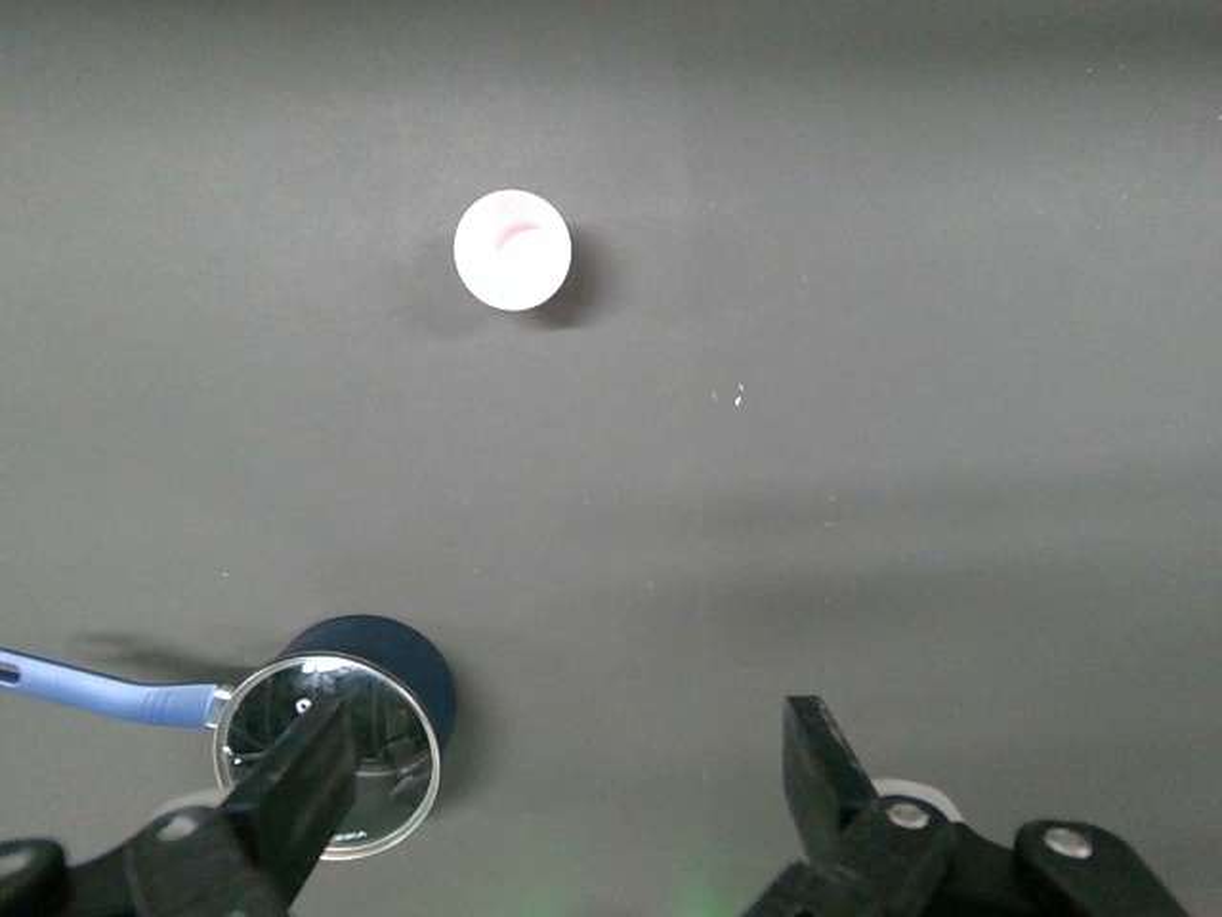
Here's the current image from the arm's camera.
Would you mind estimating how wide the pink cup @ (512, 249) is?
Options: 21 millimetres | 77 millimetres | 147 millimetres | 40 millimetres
77 millimetres

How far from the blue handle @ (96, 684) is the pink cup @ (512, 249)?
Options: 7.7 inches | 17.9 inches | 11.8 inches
17.9 inches

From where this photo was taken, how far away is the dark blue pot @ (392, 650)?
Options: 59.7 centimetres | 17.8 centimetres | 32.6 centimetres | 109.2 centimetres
59.7 centimetres

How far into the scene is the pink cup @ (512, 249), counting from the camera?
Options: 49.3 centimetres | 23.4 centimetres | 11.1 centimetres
49.3 centimetres

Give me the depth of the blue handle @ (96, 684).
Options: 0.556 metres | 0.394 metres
0.556 metres

